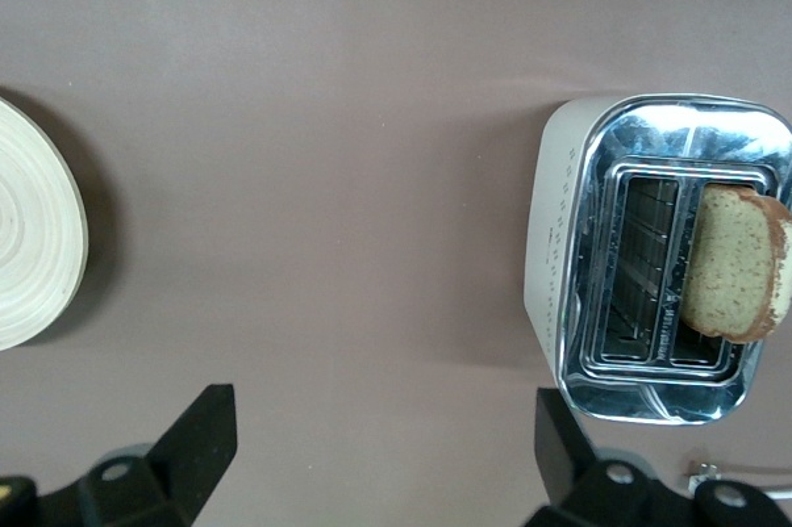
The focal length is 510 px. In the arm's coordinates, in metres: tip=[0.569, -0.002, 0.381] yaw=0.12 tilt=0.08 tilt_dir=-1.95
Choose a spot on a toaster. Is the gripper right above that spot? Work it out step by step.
Toaster: pixel (626, 164)
Where the gripper would land: (424, 201)
Error right in the image ≈ 0.144 m
Error up in the image ≈ 0.056 m
Image right, in the arm's axes = (cos(yaw), sin(yaw)) = (cos(0.12), sin(0.12)) = (0.993, 0.120)
Image up, in the arm's axes = (-sin(yaw), cos(yaw)) = (-0.120, 0.993)
Move = error right * image right + error up * image up = 0.144 * (0.993, 0.120) + 0.056 * (-0.120, 0.993) = (0.136, 0.073) m
Target = tip + move = (0.569, -0.002) + (0.136, 0.073) = (0.705, 0.071) m
Distance to move = sqrt(0.136^2 + 0.073^2) = 0.154 m
Lined up (within 0.02 m)? 0.154 >= 0.02, so no
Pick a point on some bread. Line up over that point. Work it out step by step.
Bread: pixel (743, 256)
Where the gripper would land: (424, 201)
Error right in the image ≈ 0.217 m
Error up in the image ≈ -0.003 m
Image right, in the arm's axes = (cos(yaw), sin(yaw)) = (cos(0.12), sin(0.12)) = (0.993, 0.120)
Image up, in the arm's axes = (-sin(yaw), cos(yaw)) = (-0.120, 0.993)
Move = error right * image right + error up * image up = 0.217 * (0.993, 0.120) + (-0.003) * (-0.120, 0.993) = (0.216, 0.023) m
Target = tip + move = (0.569, -0.002) + (0.216, 0.023) = (0.785, 0.021) m
Distance to move = sqrt(0.216^2 + 0.023^2) = 0.217 m
Lined up before the move (within 0.02 m)? 0.217 >= 0.02, so no
